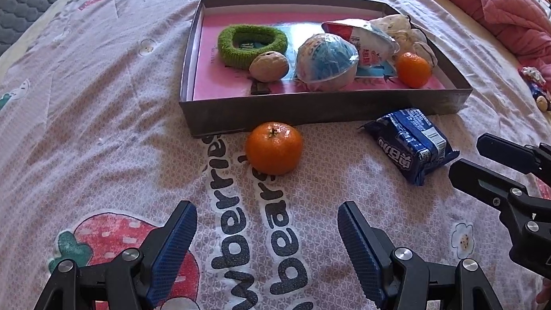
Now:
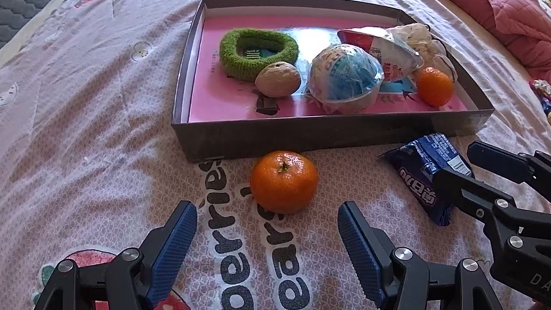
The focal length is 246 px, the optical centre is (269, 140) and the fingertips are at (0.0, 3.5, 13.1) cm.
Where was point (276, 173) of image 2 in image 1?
[267, 138]
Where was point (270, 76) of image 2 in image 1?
[262, 63]
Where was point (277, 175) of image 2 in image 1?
[268, 141]
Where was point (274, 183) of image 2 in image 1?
[266, 148]
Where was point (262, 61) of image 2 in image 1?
[255, 51]
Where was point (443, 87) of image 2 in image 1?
[421, 70]
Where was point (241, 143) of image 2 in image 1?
[238, 117]
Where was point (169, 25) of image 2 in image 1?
[171, 24]
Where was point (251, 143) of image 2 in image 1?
[247, 119]
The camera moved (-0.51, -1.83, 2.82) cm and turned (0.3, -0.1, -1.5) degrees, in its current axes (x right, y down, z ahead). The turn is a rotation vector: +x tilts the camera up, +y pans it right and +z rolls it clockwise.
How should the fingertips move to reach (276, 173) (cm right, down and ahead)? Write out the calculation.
Same point in image 1: (267, 138)
Lens distortion: small
Corrected for the turn = (267, 138) rotated by (-0.3, 0.1, 1.5) degrees = (267, 139)
Disparity in y = 139 - 173 = -34 px
Pixels from centre = 139 - 140 = -1 px
Depth = (focal length × move down - pixels from centre × move ahead) / disparity = (246 × (-1.83) - (-1) × 2.82) / (-34) = (-450.18 - (-2.82)) / (-34) = -447.36 / (-34) = 13.2 cm
Right of the camera = (x - centre x) × depth / focal length = (276 - 269) × 13.2 / 246 = 0.4 cm
Down from the camera = (y - centre y) × depth / focal length = (173 - 140) × 13.2 / 246 = 1.8 cm
From the fingertips = (right, down, depth) - fingertips = (0.4, 1.8, 13.2) - (0.0, 3.5, 13.1) = (0.4, -1.7, 0.1) cm
Would the fingertips close on that exact spot? maybe
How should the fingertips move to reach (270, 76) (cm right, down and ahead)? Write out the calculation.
Same point in image 1: (262, 63)
Lens distortion: too large to triangulate
Depth ≈ 18.1 cm
Right of the camera = (x - centre x) × depth / focal length = (270 - 269) × 18.1 / 246 = 0.1 cm
Down from the camera = (y - centre y) × depth / focal length = (76 - 140) × 18.1 / 246 = -4.7 cm
From the fingertips = (right, down, depth) - fingertips = (0.1, -4.7, 18.1) - (0.0, 3.5, 13.1) = (0.1, -8.2, 5.0) cm
Would the fingertips close on that exact spot? no
